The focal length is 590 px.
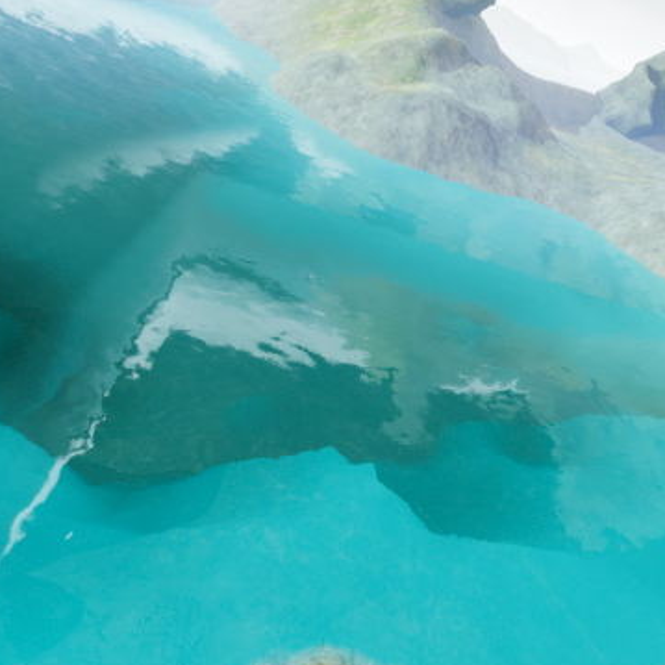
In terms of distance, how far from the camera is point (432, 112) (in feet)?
130

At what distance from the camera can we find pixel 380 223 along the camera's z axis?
3569 cm

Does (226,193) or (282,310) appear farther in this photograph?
(226,193)

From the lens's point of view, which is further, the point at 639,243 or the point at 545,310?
the point at 639,243

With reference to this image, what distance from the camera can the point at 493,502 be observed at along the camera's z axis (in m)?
20.0

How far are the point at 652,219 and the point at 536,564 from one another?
32.0m

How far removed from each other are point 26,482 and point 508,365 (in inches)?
885

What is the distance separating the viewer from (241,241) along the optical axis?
1324 inches

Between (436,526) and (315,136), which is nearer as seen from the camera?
(436,526)

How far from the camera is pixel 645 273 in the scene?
1421 inches

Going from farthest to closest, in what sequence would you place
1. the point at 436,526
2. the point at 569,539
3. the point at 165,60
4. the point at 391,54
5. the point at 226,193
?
the point at 165,60 → the point at 391,54 → the point at 226,193 → the point at 436,526 → the point at 569,539

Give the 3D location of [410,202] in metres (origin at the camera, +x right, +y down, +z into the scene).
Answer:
(5.06, -8.37, 36.92)

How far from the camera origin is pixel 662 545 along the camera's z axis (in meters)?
17.0

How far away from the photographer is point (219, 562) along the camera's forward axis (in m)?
13.2

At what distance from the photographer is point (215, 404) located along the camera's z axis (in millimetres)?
24213

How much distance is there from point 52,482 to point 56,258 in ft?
66.7

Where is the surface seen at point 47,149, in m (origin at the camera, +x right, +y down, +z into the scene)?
(-17.04, -11.43, 38.11)

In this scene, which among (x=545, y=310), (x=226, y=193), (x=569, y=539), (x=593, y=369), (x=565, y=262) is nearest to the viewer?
(x=569, y=539)

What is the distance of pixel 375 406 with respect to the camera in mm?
29697

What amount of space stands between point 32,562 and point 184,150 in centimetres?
3275

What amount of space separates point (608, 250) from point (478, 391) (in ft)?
58.5

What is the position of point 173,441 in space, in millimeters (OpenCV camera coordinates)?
(-5104, 3458, 21708)

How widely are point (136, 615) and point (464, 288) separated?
26036 mm
